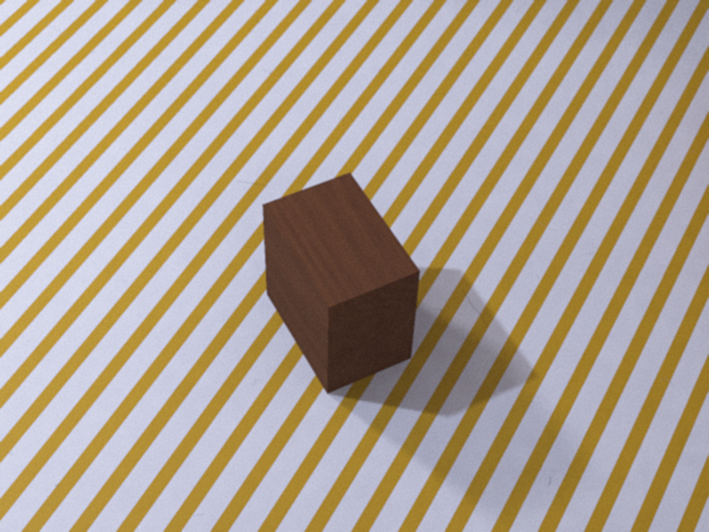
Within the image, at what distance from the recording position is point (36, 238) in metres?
0.420

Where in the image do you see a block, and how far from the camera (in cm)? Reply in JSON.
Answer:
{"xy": [339, 281], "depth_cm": 35.7}

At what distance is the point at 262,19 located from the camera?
491 millimetres

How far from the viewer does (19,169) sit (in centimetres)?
43.8

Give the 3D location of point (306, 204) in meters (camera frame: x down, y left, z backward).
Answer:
(-0.018, 0.014, -0.375)

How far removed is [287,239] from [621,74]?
0.569ft

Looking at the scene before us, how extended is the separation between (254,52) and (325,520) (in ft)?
0.640

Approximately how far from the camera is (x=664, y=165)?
17.60 inches

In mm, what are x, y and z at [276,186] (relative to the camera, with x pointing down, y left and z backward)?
(-27, 27, -436)

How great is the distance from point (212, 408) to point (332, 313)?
0.173 feet

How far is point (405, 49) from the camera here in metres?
0.482

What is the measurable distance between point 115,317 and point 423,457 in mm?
106

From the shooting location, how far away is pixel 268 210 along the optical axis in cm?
37.3

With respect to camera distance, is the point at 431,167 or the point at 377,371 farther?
the point at 431,167

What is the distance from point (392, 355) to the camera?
0.386 metres

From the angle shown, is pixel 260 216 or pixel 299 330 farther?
pixel 260 216

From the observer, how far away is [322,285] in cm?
35.6

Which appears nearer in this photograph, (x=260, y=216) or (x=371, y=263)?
(x=371, y=263)
